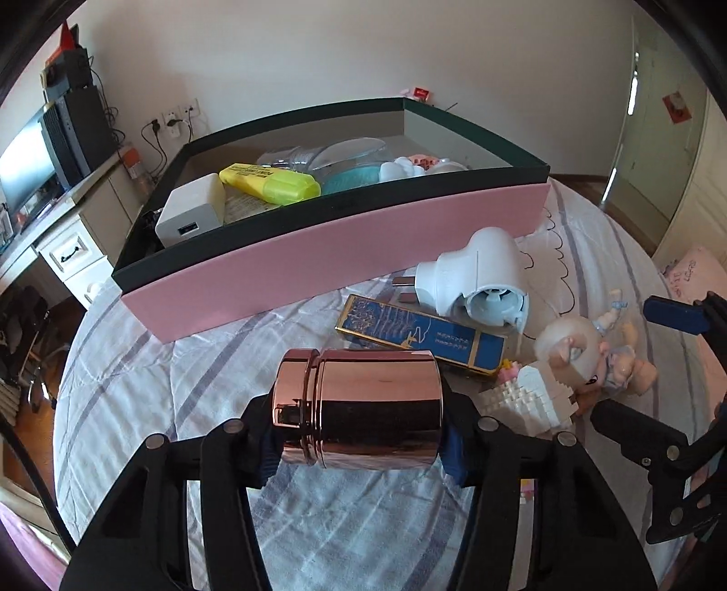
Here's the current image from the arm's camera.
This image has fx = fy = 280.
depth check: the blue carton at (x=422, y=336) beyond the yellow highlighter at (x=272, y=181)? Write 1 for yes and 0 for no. 0
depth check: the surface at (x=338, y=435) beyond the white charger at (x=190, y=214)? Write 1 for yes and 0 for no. 0
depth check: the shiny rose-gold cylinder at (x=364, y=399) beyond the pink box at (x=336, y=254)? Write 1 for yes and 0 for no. 0
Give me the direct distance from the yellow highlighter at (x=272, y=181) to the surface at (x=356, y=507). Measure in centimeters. 16.9 cm.
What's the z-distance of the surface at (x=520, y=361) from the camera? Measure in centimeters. 12.2 cm.
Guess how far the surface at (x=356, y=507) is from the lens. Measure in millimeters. 86 mm.
